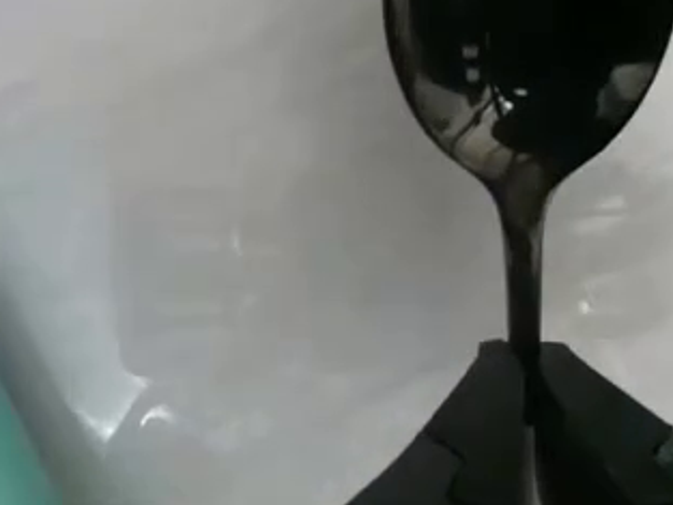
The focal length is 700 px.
Let me know the depth of the spot at pixel <213, 181>.
4.8 inches.
Relative to the camera, is the spot at pixel <588, 89> nearer than the spot at pixel <340, 465>? True or false?
True.
How far from the camera would you say the spot at pixel <56, 74> is?
4.8 inches.
The spot at pixel <416, 271> is less than 2.8 inches from camera, true? True or false?
False.
Would you say the spot at pixel <345, 132> lies more than 7 inches from where the camera is? True or false?
False.
Say the depth of the spot at pixel <134, 441>.
5.2 inches.
Give an estimate of the distance between the spot at pixel <588, 89> and the spot at pixel <56, 74>.
3.3 inches.
